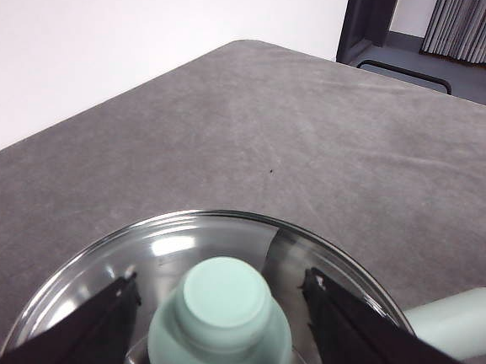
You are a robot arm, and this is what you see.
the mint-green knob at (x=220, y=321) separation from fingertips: 14 mm
